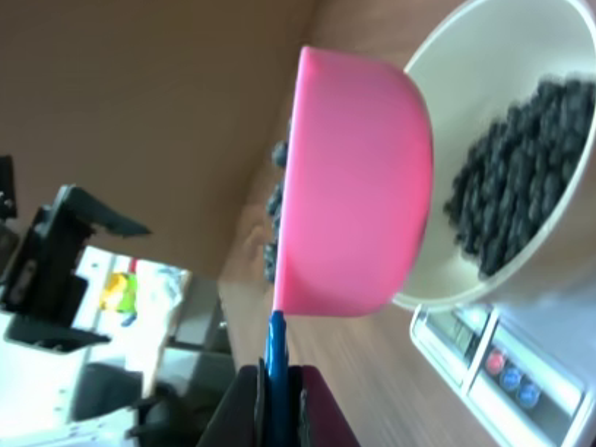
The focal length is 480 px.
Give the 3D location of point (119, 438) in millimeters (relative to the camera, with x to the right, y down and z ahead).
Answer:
(-195, 235, 510)

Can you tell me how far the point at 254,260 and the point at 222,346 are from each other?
1.86 metres

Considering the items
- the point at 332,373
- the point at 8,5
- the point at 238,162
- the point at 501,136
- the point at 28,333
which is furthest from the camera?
the point at 238,162

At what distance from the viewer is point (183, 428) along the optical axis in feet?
1.79

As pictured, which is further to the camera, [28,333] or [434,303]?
[28,333]

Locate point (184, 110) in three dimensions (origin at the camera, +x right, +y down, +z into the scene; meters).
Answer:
(-0.225, -0.225, 0.928)

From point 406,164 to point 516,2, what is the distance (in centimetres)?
17.7

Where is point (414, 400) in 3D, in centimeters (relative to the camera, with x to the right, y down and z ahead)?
(9.1, 13.9, 37.5)

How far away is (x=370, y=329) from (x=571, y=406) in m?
0.23

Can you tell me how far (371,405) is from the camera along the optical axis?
0.42 metres

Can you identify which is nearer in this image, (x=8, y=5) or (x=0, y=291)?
(x=0, y=291)

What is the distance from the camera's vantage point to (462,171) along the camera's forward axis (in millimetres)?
314

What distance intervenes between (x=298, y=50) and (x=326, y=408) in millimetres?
953

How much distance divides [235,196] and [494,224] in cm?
79.8

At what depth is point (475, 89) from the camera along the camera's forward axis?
11.87 inches

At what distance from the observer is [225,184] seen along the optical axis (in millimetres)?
1008

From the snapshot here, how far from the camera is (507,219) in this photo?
10.08 inches

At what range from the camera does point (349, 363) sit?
1.561ft

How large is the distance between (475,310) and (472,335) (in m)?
0.02

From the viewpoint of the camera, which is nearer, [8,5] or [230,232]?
[8,5]

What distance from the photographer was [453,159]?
0.32 m

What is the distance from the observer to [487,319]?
0.30 meters

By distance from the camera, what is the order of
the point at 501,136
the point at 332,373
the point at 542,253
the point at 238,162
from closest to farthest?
the point at 542,253, the point at 501,136, the point at 332,373, the point at 238,162
